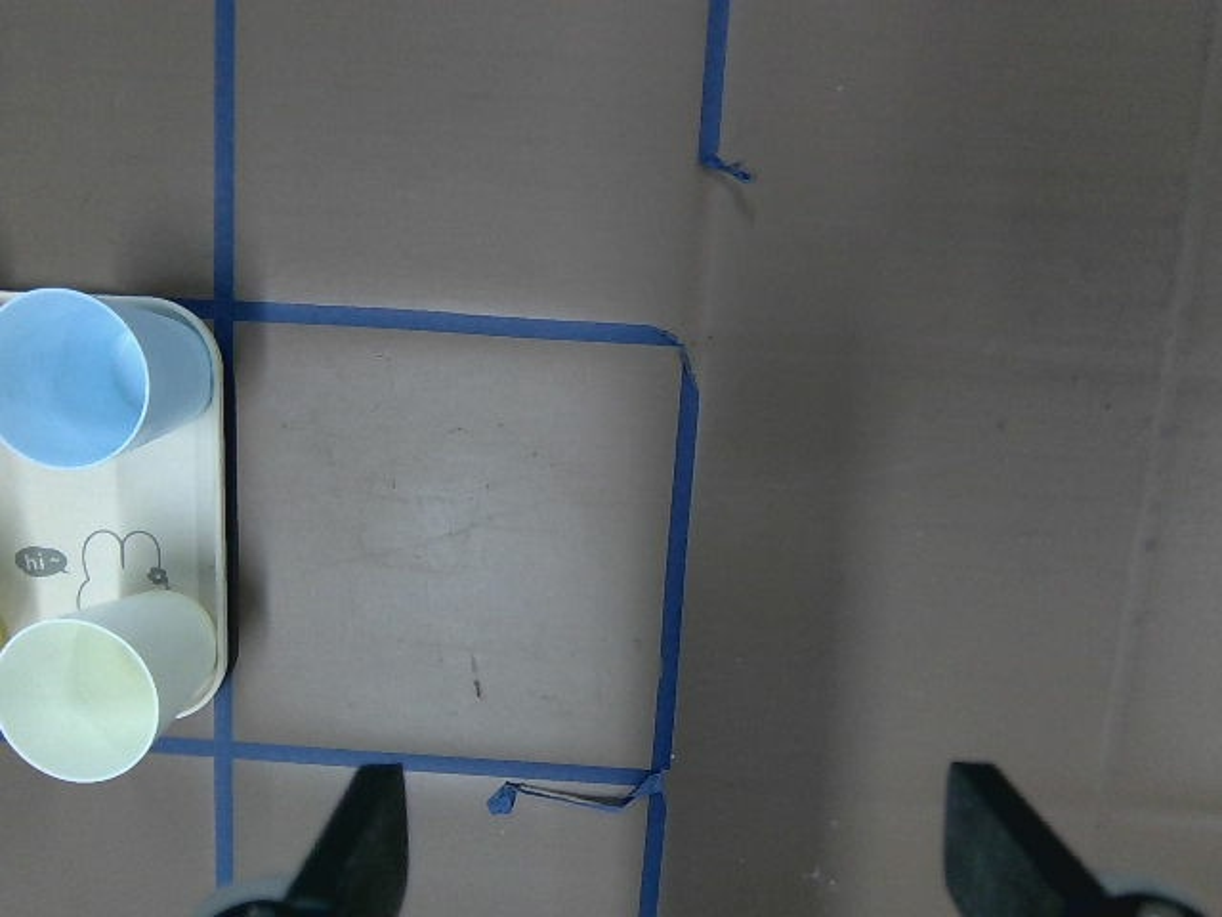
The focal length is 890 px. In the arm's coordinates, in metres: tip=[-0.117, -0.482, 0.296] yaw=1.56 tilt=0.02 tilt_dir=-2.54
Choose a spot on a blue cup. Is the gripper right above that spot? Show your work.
Blue cup: at (75, 375)
Going straight down, the gripper lands at: (651, 515)
Gap right in the image ≈ -0.281 m
Gap up in the image ≈ 0.080 m
Image right, in the arm's axes = (cos(yaw), sin(yaw)) = (cos(1.56), sin(1.56)) = (0.011, 1.000)
Image up, in the arm's axes = (-sin(yaw), cos(yaw)) = (-1.000, 0.011)
Move = gap right × image right + gap up × image up = -0.281 × (0.011, 1.000) + 0.080 × (-1.000, 0.011) = (-0.083, -0.280) m
Target = tip + move = (-0.117, -0.482) + (-0.083, -0.280) = (-0.200, -0.762) m
Length of the move = √((-0.083)² + (-0.280)²) = 0.292 m
Lined up (within 0.02 m)? 0.292 ≥ 0.02, so no
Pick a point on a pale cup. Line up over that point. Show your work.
Pale cup: at (83, 705)
Going straight down, the gripper lands at: (651, 515)
Gap right in the image ≈ -0.288 m
Gap up in the image ≈ -0.085 m
Image right, in the arm's axes = (cos(yaw), sin(yaw)) = (cos(1.56), sin(1.56)) = (0.011, 1.000)
Image up, in the arm's axes = (-sin(yaw), cos(yaw)) = (-1.000, 0.011)
Move = gap right × image right + gap up × image up = -0.288 × (0.011, 1.000) + (-0.085) × (-1.000, 0.011) = (0.082, -0.289) m
Target = tip + move = (-0.117, -0.482) + (0.082, -0.289) = (-0.035, -0.771) m
Length of the move = √(0.082² + (-0.289)²) = 0.300 m
Lined up to begin with (within 0.02 m)? 0.300 ≥ 0.02, so no
